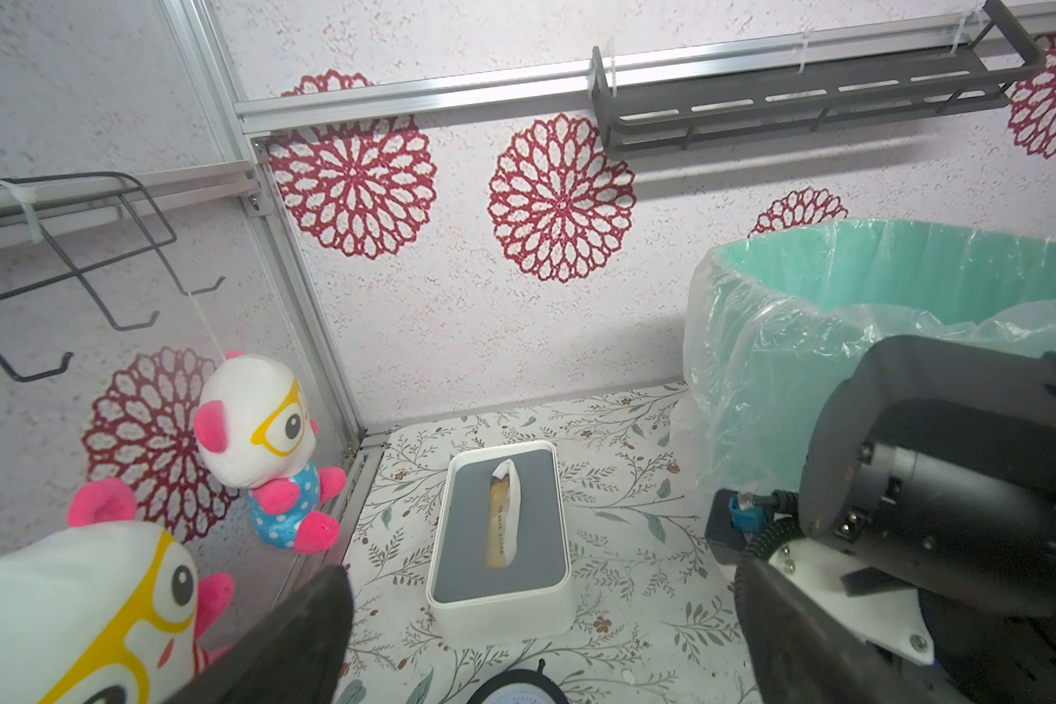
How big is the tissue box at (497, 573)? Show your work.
Physical size ≈ 18.2 cm
Opposite edges: (480, 449), (507, 642)
Size in pixels = √((507 - 480)² + (642 - 449)²) = 195 px
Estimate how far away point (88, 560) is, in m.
0.207
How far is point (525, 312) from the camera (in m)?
0.618
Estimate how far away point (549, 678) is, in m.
0.309
